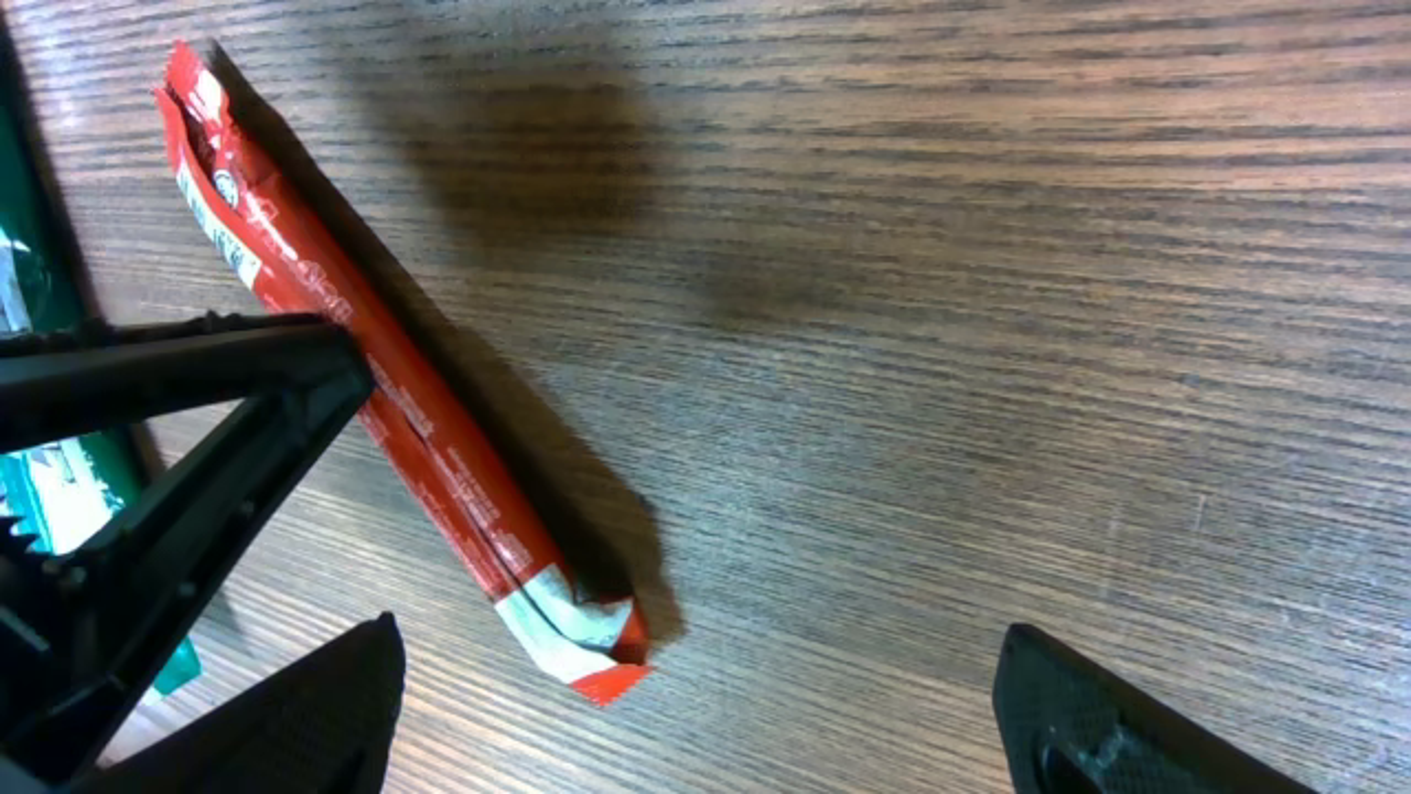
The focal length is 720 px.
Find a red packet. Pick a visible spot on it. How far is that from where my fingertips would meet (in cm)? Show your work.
Where the fingertips would meet: at (696, 657), depth ≈ 9.5 cm
Red packet: at (580, 638), depth ≈ 13.5 cm
Ahead = object depth - fingertip depth = 13.5 - 9.5 = 4.0 cm
Right of the fingertips ≈ -2.2 cm
Down from the fingertips ≈ 1.1 cm
Straight-line distance = sqrt(ahead^2 + right^2 + down^2) = sqrt(4.0^2 + (-2.2)^2 + 1.1^2) = 4.7 cm
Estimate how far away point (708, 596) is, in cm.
13.9
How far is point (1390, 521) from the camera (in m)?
0.084
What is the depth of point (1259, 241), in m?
0.079
